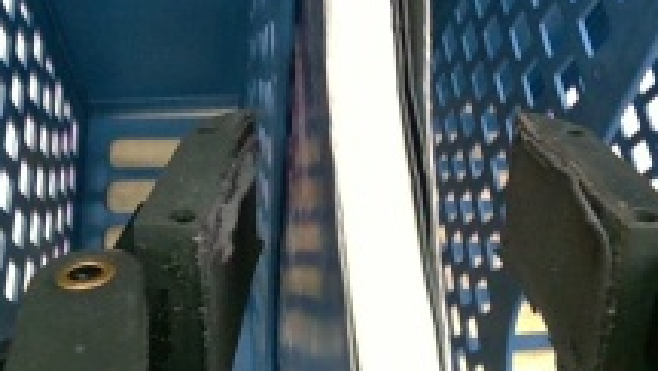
Looking through the camera, the surface at (x=476, y=238) is about 26 cm away.
Relative to the camera, the surface at (x=199, y=314) sits at a depth of 7 cm.
Of the surface at (x=632, y=150) and the surface at (x=92, y=317), nearest the camera position is the surface at (x=92, y=317).
